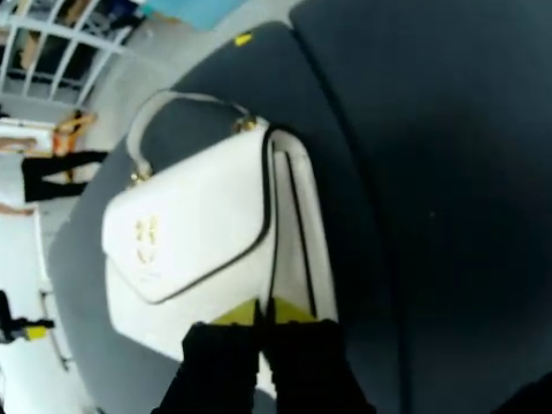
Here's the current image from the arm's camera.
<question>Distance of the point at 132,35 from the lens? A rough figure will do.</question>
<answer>1947 millimeters</answer>
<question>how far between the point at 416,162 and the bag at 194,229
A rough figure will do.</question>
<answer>134 millimeters</answer>
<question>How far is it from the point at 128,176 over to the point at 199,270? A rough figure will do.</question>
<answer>217 millimeters</answer>
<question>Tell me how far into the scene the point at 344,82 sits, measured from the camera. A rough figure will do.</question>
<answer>147 millimeters</answer>
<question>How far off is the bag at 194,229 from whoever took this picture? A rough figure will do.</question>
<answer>132 millimeters</answer>
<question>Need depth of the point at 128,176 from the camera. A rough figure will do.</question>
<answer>274 millimeters</answer>
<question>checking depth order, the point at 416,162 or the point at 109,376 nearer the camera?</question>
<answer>The point at 416,162</answer>
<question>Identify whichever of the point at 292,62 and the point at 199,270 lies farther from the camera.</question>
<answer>The point at 292,62</answer>
